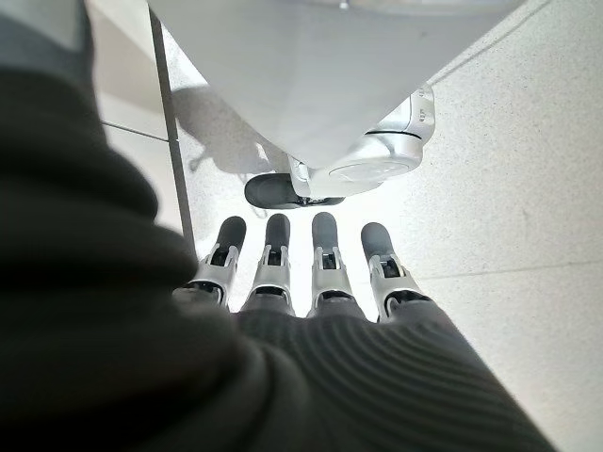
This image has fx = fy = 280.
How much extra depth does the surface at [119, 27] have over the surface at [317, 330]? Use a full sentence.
How much farther the surface at [119, 27] is than the surface at [317, 330] from the camera: 288 millimeters.
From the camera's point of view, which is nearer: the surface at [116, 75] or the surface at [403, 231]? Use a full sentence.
The nearer to the camera, of the surface at [116, 75] and the surface at [403, 231], is the surface at [116, 75].
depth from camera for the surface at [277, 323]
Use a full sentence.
From the lens, the surface at [277, 323] is about 68 millimeters away.
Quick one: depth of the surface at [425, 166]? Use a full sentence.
As far as I can tell, the surface at [425, 166] is 518 millimeters from the camera.
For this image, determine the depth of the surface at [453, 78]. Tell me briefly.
The surface at [453, 78] sits 506 millimeters from the camera.
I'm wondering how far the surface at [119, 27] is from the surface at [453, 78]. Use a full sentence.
The surface at [453, 78] and the surface at [119, 27] are 544 millimeters apart.
